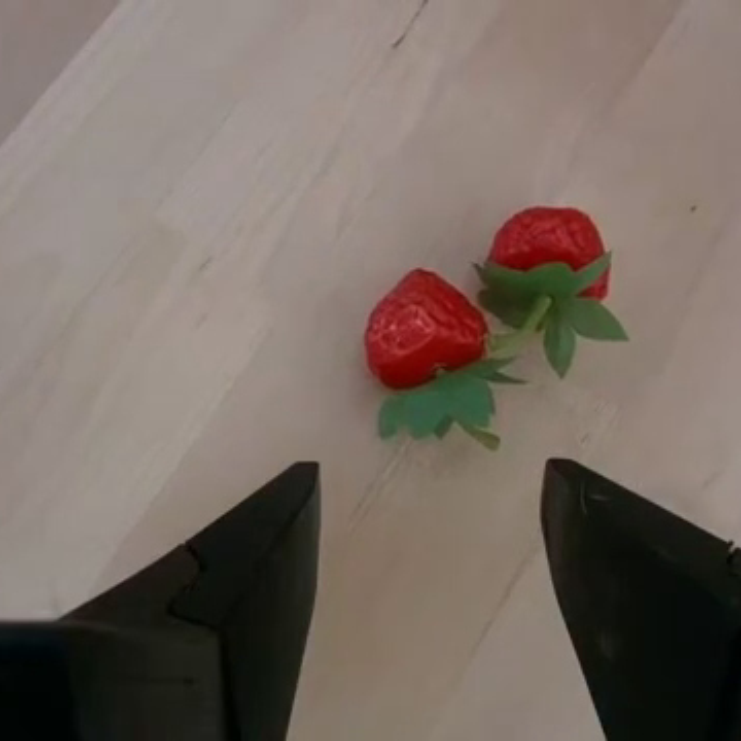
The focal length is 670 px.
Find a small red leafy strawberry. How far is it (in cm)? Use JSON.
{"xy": [427, 330], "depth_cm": 15.9}
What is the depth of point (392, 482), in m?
0.179
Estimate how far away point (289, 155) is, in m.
0.189
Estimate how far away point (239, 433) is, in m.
0.177
